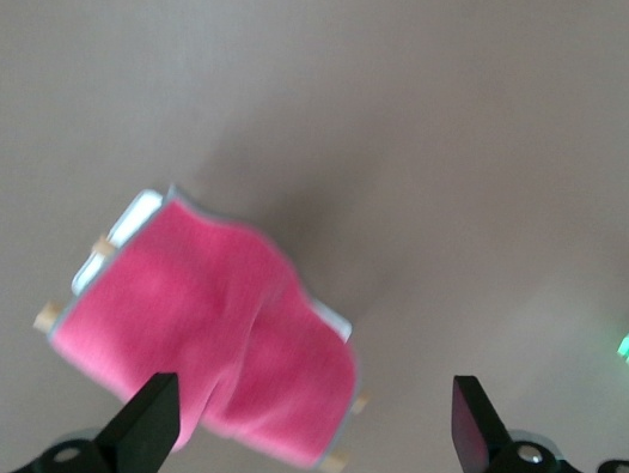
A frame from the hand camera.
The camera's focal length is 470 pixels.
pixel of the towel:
[200, 337]
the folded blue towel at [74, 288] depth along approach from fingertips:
No folded blue towel in this image
